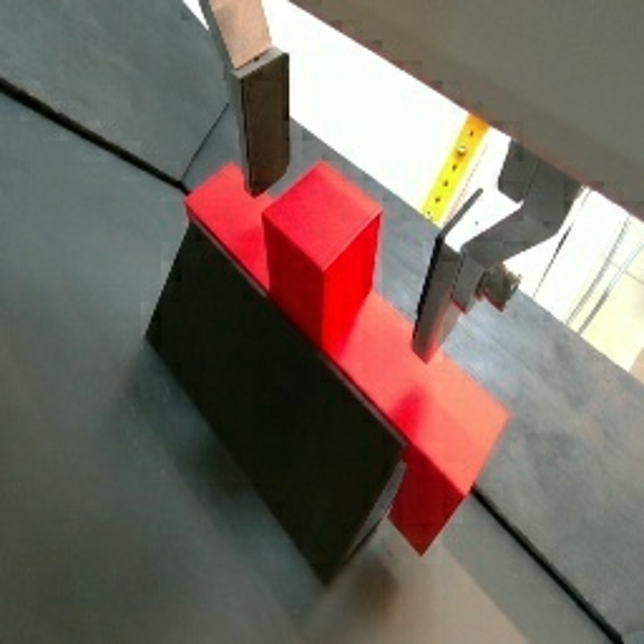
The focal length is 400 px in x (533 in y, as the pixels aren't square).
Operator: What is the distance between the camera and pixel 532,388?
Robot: ~37.8 cm
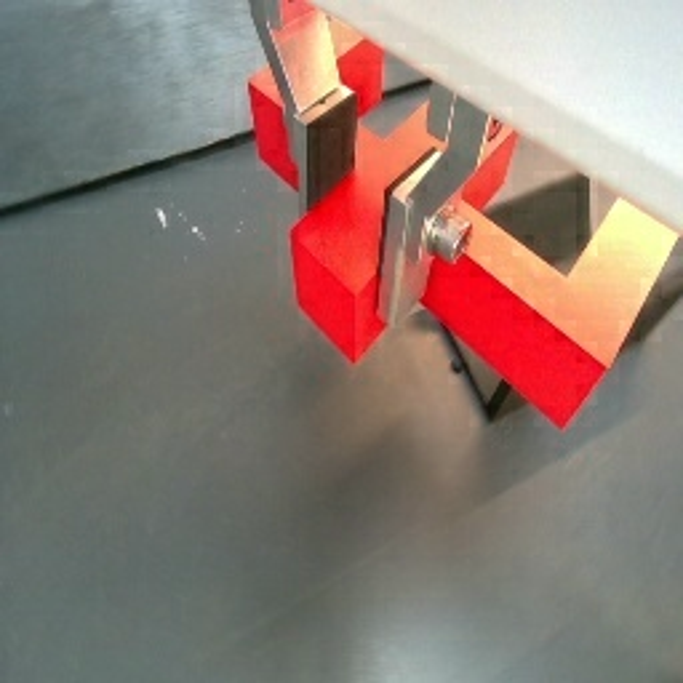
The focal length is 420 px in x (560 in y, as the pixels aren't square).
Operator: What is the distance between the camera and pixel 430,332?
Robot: ~26.6 cm
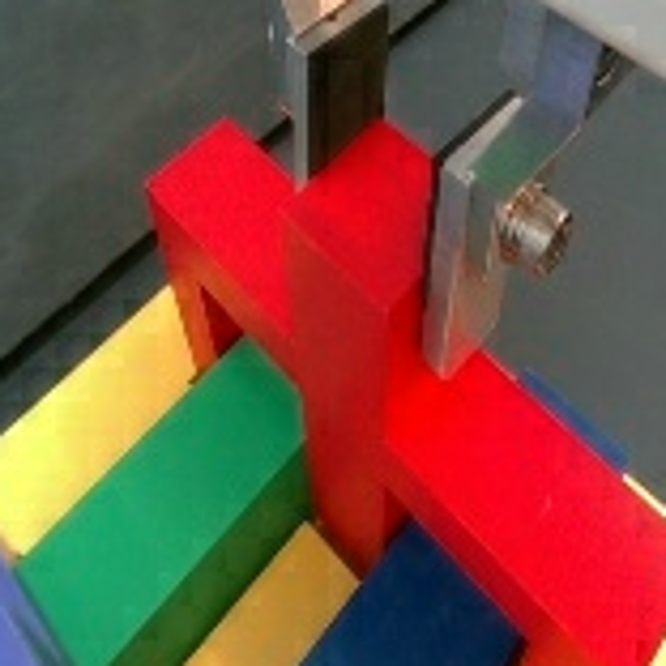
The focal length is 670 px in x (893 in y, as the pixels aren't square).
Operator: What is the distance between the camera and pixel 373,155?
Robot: ~14.6 cm
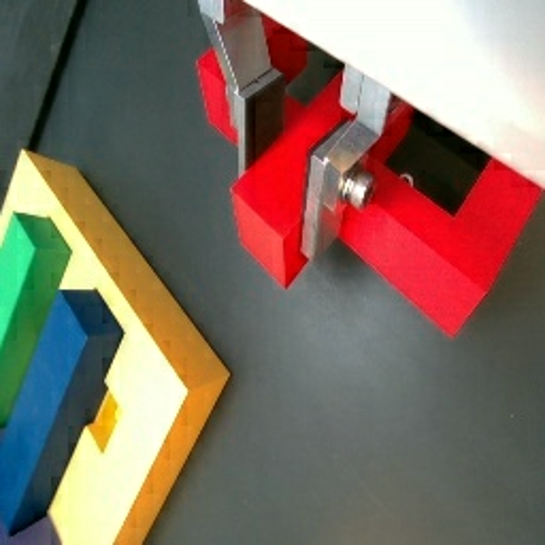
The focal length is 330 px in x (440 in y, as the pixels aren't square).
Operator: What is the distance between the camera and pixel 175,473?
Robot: ~26.1 cm
